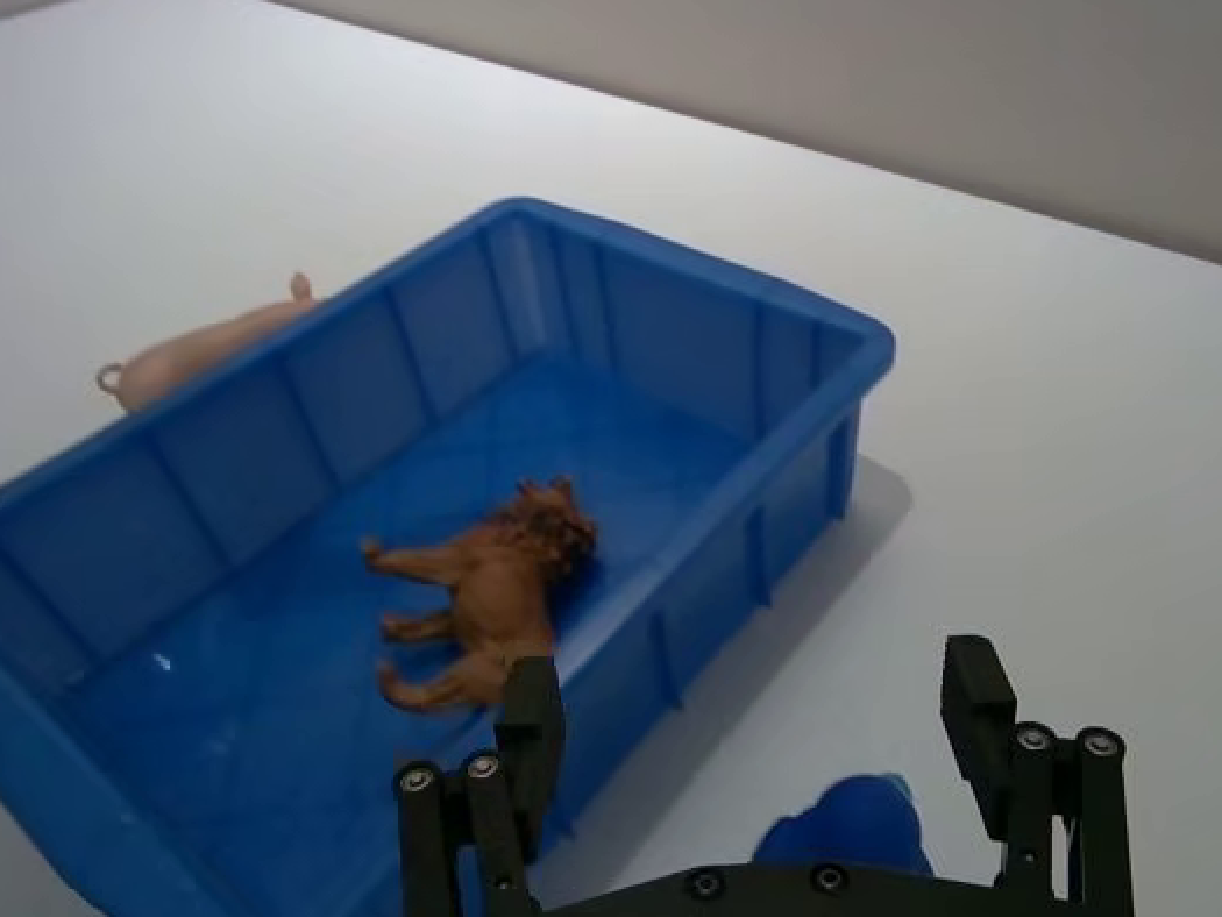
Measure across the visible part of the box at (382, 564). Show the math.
Real size ≈ 25.0 cm
Endpoints: (56, 868), (712, 259)
Apparent size = sqrt((712 - 56)^2 + (868 - 259)^2) = 895 px
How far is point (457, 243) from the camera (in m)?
0.352
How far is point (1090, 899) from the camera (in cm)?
12.8
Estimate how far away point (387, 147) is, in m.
0.583
